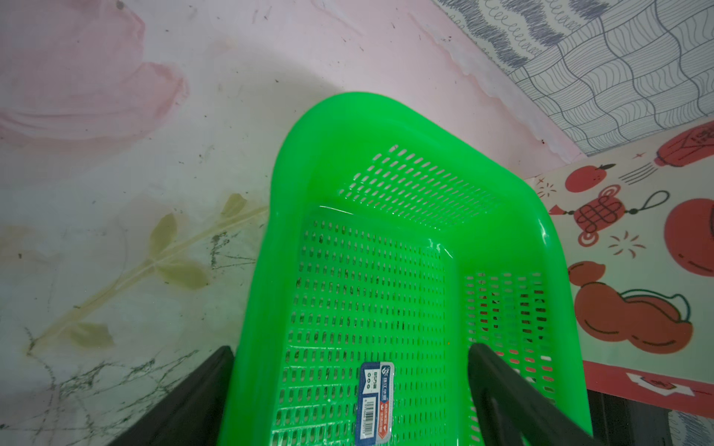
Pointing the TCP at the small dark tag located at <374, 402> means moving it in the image down.
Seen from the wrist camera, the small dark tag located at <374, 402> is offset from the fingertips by 17 mm to the right.
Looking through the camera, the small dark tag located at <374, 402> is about 193 mm away.
